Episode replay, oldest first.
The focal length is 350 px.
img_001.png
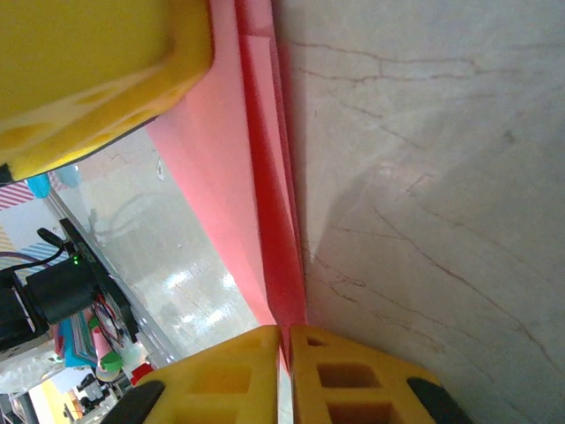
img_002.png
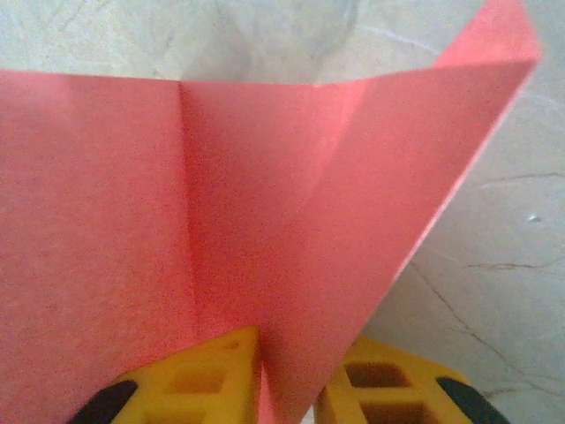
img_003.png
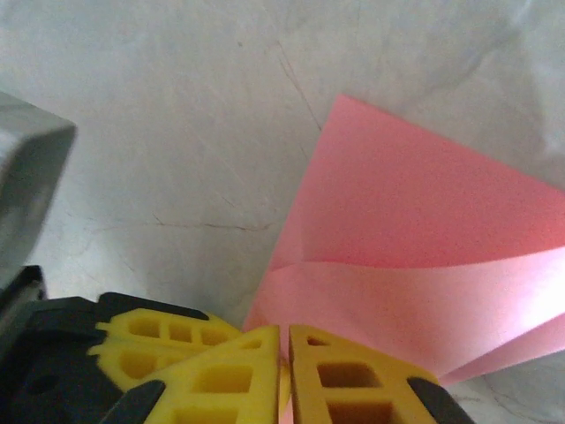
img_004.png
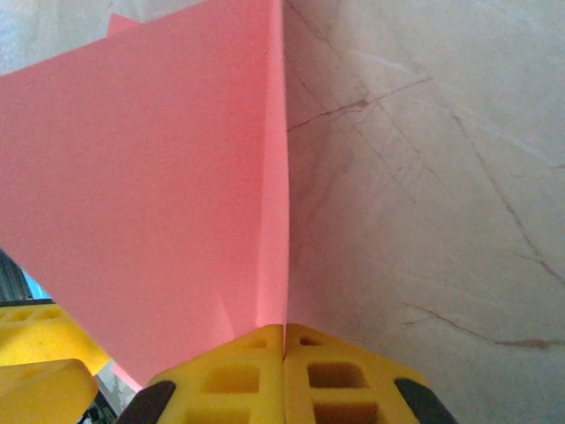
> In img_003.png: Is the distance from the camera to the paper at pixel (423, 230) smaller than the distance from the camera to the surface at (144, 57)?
Yes.
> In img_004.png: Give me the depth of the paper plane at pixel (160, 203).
4.3 inches.
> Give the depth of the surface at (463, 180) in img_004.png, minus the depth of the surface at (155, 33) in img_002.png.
-1.1 inches.
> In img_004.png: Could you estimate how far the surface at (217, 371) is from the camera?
2.7 inches.
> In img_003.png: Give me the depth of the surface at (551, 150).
2.8 inches.
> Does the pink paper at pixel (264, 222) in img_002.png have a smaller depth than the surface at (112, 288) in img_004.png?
Yes.
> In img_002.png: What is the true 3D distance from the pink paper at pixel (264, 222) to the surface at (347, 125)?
1.2 inches.
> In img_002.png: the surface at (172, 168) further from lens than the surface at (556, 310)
Yes.
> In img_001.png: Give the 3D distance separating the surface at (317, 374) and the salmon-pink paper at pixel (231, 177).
1.9 inches.
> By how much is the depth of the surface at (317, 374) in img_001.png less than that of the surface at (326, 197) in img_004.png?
0.8 inches.
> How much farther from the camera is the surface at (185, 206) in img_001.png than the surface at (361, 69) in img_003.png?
1.4 inches.
